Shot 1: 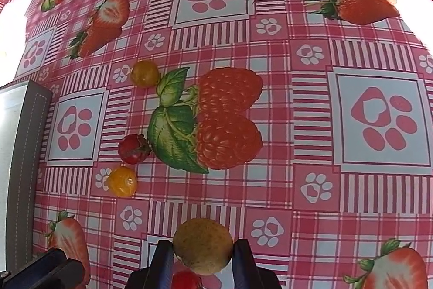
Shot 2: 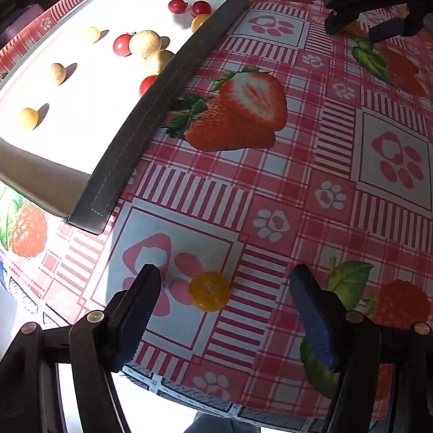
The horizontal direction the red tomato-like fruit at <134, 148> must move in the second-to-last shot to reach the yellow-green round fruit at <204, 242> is right.
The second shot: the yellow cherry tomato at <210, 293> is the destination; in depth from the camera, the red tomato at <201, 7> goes closer
